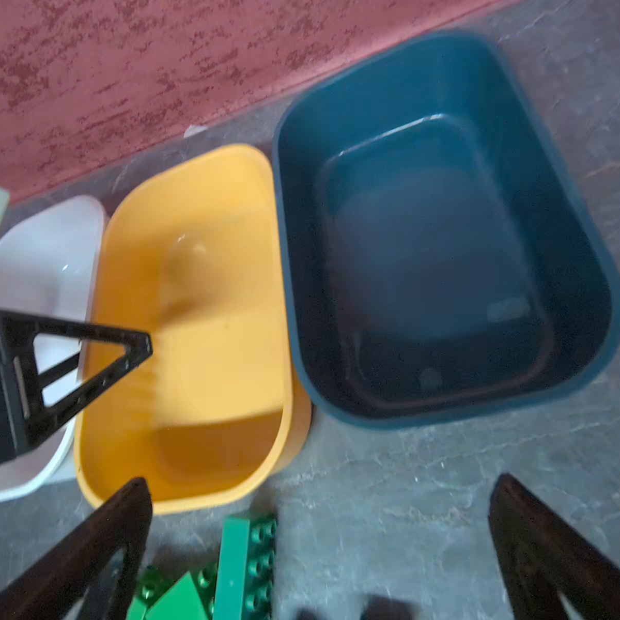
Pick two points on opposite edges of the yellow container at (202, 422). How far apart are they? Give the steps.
True size: about 24.9 cm
Edges: (150, 179), (205, 506)
Apparent size = sqrt((205 - 150)^2 + (506 - 179)^2) = 332 px
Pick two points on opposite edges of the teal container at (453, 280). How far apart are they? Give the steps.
True size: about 16.5 cm
Edges: (287, 307), (570, 180)
Apparent size = sqrt((570 - 287)^2 + (307 - 180)^2) = 310 px
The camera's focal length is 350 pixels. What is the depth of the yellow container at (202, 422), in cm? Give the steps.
Distance from the camera = focal length * true size / apparent size = 350 * 24.9 / 332 = 26.2 cm
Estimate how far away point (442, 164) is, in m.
0.277
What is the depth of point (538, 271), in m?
0.224
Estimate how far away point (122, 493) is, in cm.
8.6
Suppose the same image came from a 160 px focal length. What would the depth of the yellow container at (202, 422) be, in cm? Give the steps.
Distance from the camera = focal length * true size / apparent size = 160 * 24.9 / 332 = 12.0 cm
